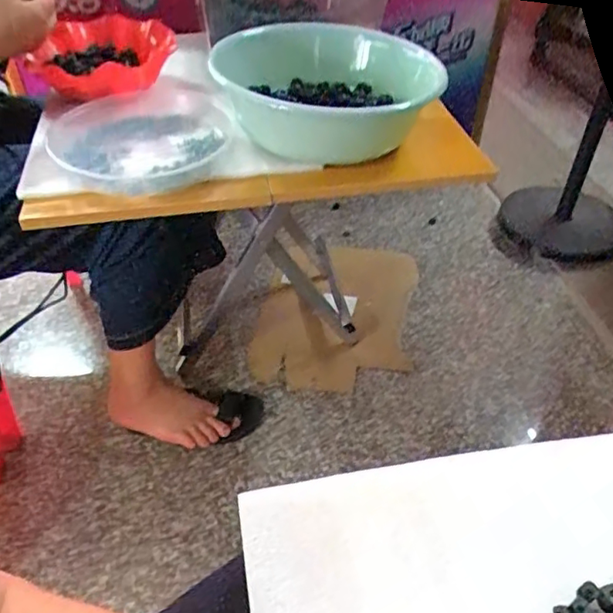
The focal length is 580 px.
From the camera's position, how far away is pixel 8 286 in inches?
56.80

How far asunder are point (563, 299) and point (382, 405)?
535mm

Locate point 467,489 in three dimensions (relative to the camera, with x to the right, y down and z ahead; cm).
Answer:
(10.9, 12.3, 39.1)

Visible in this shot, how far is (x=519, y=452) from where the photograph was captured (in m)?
0.410

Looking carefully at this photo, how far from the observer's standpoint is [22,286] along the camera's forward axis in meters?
1.454

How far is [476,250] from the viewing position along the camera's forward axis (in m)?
1.608

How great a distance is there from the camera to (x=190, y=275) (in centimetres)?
107.4

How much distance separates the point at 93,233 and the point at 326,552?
2.251 feet

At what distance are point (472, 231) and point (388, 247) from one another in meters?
0.279

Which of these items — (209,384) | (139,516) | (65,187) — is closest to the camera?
(65,187)

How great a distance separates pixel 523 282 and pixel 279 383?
69.2cm

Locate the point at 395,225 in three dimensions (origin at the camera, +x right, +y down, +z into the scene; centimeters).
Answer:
(26.4, -24.1, 171.1)

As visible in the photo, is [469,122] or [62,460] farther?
[469,122]

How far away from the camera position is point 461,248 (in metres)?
1.624

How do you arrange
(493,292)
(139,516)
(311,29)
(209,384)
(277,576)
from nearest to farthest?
(277,576) → (311,29) → (139,516) → (209,384) → (493,292)

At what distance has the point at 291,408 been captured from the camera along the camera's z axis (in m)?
1.156

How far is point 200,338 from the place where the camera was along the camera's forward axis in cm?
122.6

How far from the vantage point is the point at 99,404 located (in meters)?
1.150

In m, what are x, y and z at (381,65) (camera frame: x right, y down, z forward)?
(0.120, -0.390, 0.934)

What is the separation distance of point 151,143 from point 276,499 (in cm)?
66.4

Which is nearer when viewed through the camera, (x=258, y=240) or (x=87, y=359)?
(x=258, y=240)

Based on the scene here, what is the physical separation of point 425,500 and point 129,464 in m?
0.790

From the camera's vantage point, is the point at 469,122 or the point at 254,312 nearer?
the point at 254,312
